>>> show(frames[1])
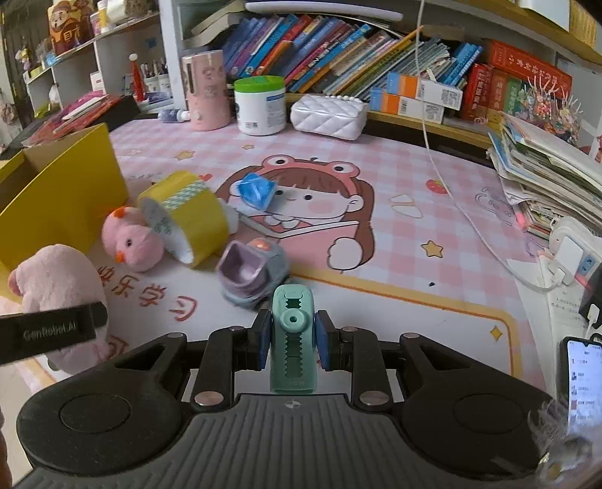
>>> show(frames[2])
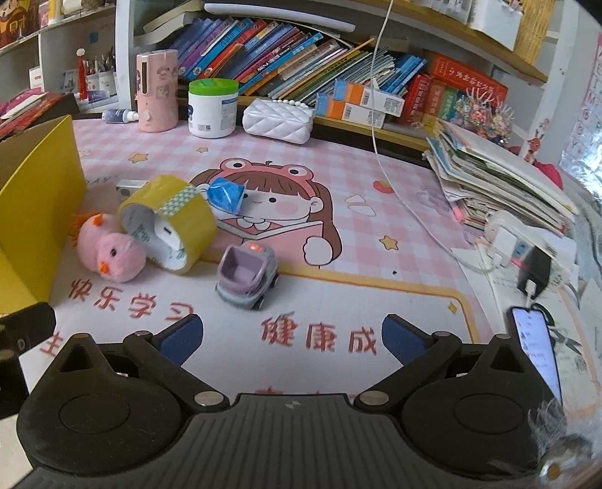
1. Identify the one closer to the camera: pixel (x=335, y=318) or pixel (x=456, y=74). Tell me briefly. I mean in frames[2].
Pixel (x=335, y=318), it seems.
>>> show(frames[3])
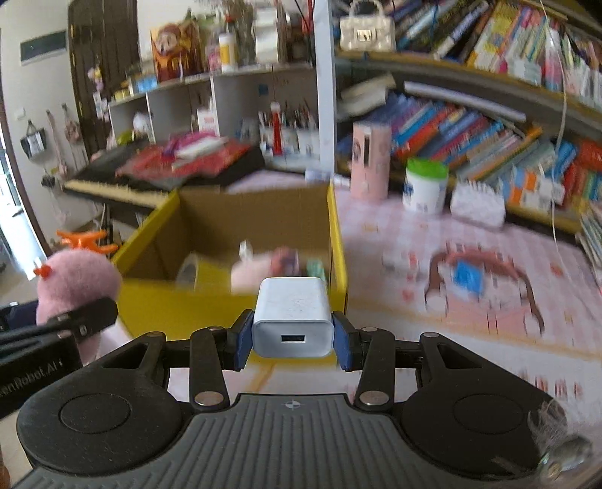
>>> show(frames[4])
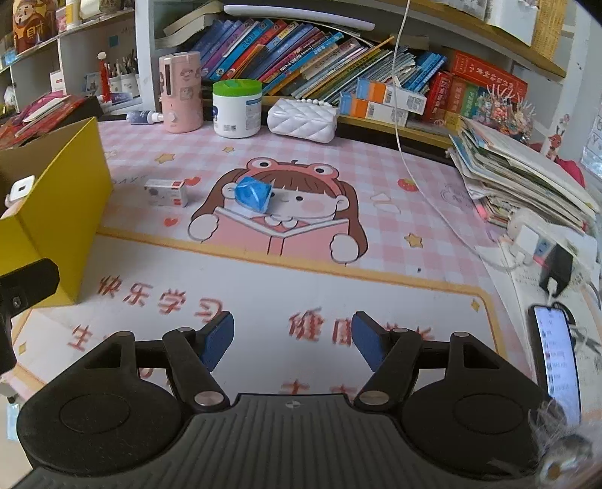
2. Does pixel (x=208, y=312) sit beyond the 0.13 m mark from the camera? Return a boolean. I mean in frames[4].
True
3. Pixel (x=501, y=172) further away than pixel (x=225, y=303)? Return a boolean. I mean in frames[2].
True
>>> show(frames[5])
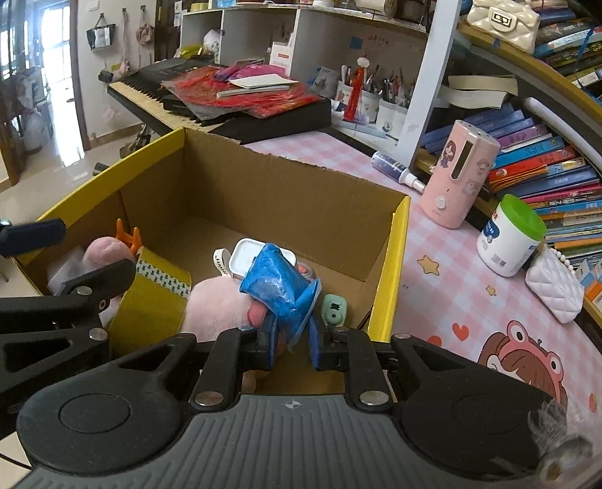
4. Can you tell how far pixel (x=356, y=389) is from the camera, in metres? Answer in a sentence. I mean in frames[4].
Its depth is about 0.197 m.
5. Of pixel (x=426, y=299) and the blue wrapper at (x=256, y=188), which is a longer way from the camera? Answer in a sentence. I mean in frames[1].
The more distant is the blue wrapper at (x=256, y=188).
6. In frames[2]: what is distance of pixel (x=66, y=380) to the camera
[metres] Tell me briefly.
About 0.049 m.
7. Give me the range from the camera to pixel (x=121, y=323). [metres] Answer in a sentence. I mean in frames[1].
Pixel (x=121, y=323) sits about 0.211 m away.
